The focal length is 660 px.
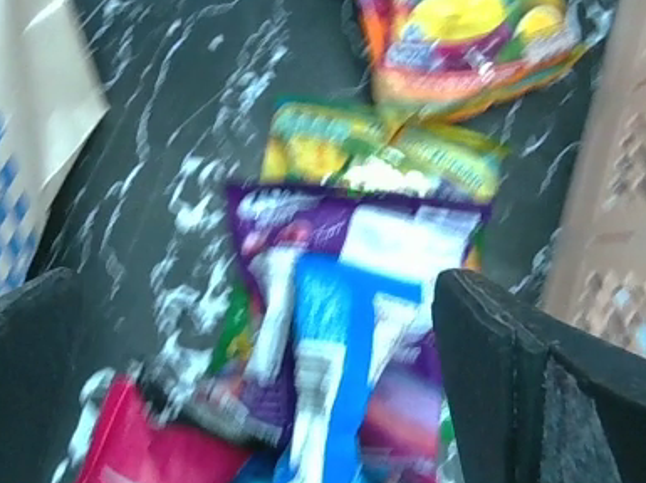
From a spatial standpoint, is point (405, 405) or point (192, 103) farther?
point (192, 103)

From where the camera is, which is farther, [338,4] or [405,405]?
[338,4]

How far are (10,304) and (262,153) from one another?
10.63 inches

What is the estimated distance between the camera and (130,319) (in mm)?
370

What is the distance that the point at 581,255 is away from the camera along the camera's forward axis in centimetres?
33.4

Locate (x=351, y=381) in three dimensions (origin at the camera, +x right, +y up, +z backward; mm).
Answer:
(12, -58, -279)

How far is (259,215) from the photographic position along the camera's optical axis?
0.33 metres

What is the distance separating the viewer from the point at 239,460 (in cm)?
35.4

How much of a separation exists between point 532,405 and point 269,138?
0.982 feet

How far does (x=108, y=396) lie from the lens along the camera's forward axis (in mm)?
338

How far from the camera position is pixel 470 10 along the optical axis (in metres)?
0.35

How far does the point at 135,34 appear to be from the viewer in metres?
0.38

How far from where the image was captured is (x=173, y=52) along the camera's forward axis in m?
0.38

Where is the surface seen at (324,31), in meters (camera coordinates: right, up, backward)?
(0.001, 0.123, -0.380)

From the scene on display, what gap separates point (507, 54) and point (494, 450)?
28.1 cm

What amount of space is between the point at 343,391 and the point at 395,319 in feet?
0.14

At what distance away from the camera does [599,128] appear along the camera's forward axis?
360mm

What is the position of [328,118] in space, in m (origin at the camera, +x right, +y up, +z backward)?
(0.002, 0.066, -0.351)

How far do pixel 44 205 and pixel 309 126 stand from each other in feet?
0.46

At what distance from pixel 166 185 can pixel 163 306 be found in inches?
2.70
